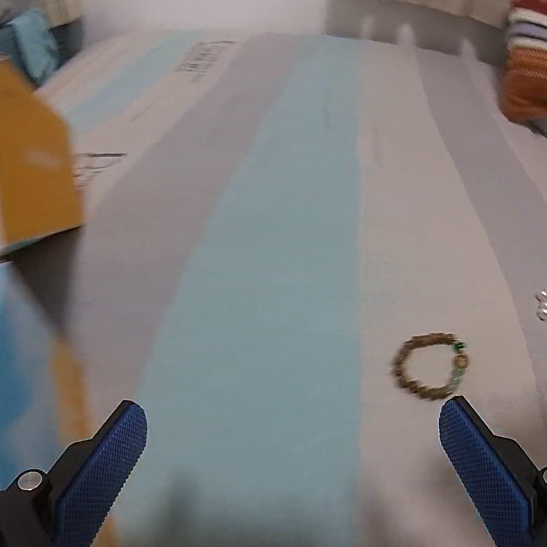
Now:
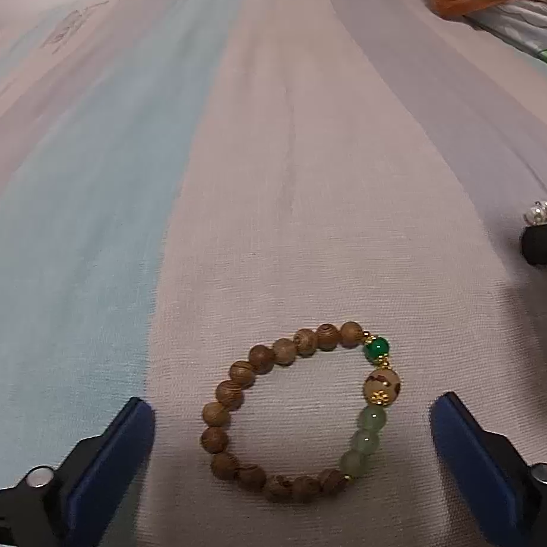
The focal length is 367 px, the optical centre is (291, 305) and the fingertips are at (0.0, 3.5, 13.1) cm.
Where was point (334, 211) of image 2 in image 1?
[438, 279]
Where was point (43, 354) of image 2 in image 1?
[296, 333]
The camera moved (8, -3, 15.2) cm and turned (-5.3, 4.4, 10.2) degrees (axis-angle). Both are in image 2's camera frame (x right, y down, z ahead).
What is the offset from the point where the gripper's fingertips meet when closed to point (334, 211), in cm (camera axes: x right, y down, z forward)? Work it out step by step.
Same point in image 1: (438, 279)
Lens distortion: too large to triangulate
Depth by eye ≈ 15.8 cm
Right of the camera ≈ 1.9 cm
Down from the camera ≈ -4.2 cm
Offset = (right, down, depth) − fingertips = (1.9, -4.2, 15.8) − (0.0, 3.5, 13.1) = (1.9, -7.7, 2.7) cm
Between the fingers? no
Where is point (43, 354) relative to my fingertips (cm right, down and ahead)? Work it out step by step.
Same point in image 1: (296, 333)
Lens distortion: too large to triangulate
Depth by eye ≈ 11.9 cm
Right of the camera ≈ -9.7 cm
Down from the camera ≈ 1.9 cm
Offset = (right, down, depth) − fingertips = (-9.7, 1.9, 11.9) − (0.0, 3.5, 13.1) = (-9.7, -1.6, -1.2) cm
Between the fingers? no
